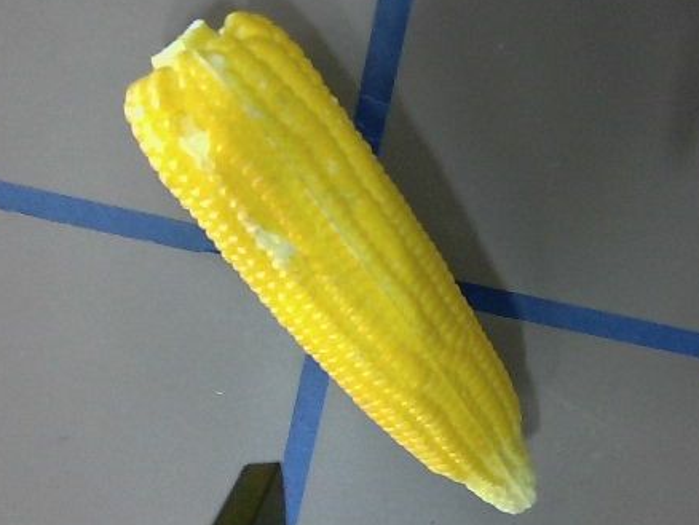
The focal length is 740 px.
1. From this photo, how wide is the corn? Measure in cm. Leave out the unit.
4.8
